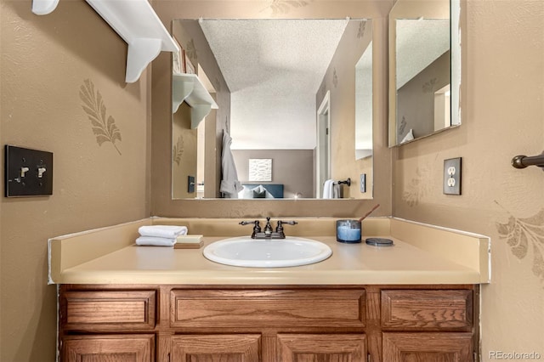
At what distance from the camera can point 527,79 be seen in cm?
68

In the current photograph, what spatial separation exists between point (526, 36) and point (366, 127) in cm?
73

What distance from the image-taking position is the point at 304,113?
141 cm

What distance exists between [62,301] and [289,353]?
67 centimetres

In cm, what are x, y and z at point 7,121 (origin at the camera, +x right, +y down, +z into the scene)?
(-63, -14, 65)

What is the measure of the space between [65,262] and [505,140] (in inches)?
50.4

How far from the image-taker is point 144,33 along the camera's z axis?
3.55 feet

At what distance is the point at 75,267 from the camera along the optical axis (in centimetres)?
83

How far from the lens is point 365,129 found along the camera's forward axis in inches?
54.7

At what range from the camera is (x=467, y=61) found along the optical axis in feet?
2.85

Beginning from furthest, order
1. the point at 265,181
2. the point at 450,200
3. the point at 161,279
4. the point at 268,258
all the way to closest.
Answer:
the point at 265,181 → the point at 268,258 → the point at 450,200 → the point at 161,279

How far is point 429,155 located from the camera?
42.8 inches

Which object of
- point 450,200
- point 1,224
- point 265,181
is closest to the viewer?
point 1,224

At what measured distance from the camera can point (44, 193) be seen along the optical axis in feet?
2.42

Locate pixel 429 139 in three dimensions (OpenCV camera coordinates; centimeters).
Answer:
(63, -16, 108)

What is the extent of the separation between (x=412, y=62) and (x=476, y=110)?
1.44 feet

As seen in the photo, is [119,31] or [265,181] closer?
[119,31]

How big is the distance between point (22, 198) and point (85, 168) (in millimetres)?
243

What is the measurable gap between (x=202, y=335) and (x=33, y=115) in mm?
758

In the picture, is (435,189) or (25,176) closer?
(25,176)

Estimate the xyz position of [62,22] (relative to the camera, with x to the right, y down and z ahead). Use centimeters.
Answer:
(-62, -47, 81)

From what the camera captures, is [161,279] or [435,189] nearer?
[161,279]

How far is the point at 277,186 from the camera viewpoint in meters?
1.41
